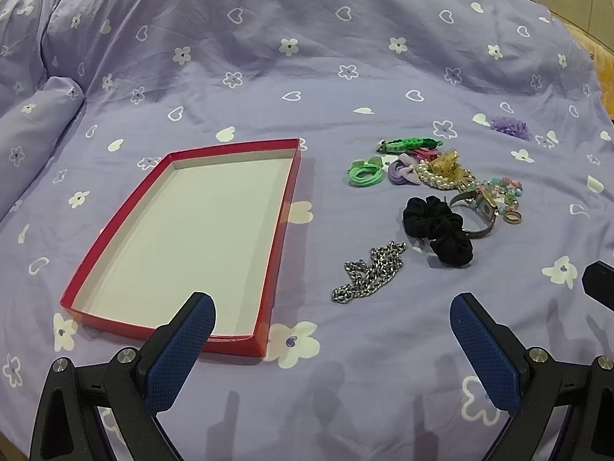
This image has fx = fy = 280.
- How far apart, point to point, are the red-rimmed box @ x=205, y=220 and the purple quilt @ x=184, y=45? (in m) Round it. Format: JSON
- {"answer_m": 0.46}
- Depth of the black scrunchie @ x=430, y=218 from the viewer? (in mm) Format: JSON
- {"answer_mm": 245}
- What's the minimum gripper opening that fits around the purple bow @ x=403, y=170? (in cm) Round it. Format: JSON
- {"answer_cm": 3}
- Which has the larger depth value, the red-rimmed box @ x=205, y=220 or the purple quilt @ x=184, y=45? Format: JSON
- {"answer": "purple quilt"}
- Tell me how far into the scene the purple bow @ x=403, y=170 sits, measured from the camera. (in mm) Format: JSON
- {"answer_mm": 330}
